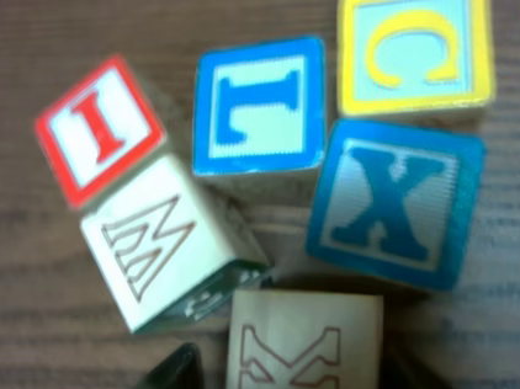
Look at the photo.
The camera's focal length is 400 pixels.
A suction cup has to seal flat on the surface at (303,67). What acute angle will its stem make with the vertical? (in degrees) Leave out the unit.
2
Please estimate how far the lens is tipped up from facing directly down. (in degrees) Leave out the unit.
24
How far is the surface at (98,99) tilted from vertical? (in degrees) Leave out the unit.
87
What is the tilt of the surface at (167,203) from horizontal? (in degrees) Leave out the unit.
1
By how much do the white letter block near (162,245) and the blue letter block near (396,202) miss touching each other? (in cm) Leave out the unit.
1.5
